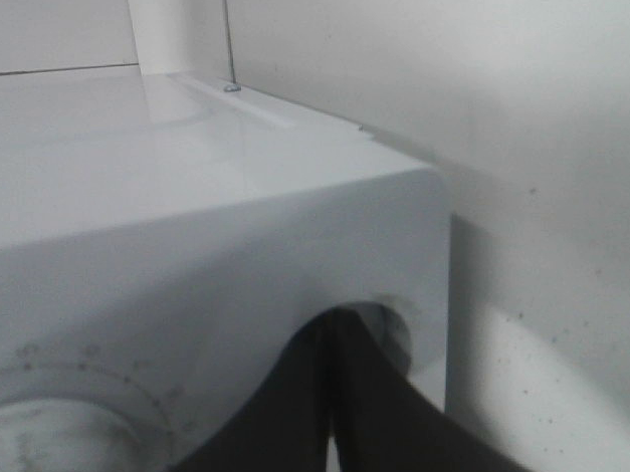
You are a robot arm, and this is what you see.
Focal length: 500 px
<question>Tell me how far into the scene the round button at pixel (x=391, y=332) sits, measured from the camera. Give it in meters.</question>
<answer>0.118 meters</answer>
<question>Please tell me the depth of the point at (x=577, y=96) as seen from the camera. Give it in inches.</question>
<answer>3.9 inches</answer>
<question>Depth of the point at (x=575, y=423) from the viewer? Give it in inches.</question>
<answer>4.3 inches</answer>
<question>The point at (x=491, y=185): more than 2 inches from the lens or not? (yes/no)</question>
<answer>yes</answer>
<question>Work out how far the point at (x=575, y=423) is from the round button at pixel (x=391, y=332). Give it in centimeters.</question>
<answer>4.2 centimeters</answer>
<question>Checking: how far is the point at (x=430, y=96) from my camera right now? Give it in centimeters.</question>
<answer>14.3 centimeters</answer>
